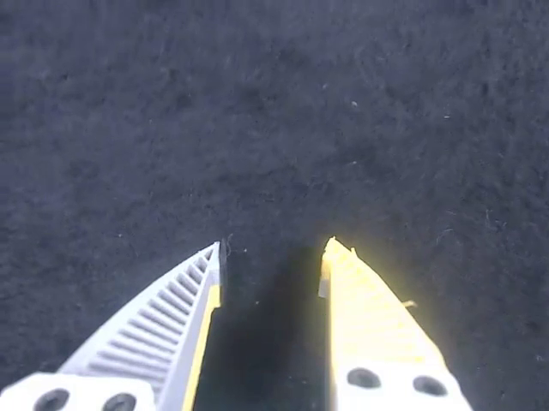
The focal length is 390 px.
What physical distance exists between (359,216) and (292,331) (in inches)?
1.75

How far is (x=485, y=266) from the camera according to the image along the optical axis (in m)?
0.143

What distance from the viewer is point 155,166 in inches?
4.50

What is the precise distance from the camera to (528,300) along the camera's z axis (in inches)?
5.89

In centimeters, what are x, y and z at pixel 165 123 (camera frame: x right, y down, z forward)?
(-2.9, -2.2, 11.4)

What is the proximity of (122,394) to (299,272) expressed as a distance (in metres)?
0.072

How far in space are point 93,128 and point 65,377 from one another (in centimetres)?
6.8

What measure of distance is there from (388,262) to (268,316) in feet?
0.148

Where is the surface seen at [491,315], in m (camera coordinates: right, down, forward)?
(0.085, 0.043, 0.146)

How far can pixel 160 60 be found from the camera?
112 mm

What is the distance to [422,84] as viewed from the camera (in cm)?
13.1

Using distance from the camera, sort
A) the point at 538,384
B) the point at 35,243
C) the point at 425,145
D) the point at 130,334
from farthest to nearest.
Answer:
1. the point at 538,384
2. the point at 425,145
3. the point at 35,243
4. the point at 130,334

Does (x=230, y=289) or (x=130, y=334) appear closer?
(x=130, y=334)

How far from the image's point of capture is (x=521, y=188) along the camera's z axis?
0.469ft

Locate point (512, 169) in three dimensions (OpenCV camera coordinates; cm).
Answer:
(8.9, -1.1, 14.1)

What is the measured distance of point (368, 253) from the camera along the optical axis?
0.132 m

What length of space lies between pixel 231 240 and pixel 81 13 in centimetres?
7.6

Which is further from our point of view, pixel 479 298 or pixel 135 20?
pixel 479 298

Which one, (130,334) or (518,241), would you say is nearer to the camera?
(130,334)

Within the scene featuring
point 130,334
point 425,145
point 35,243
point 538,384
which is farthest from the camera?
point 538,384

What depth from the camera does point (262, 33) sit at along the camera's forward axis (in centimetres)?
11.7

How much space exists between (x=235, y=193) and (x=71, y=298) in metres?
0.056

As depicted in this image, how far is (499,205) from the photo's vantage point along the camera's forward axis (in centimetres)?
14.2
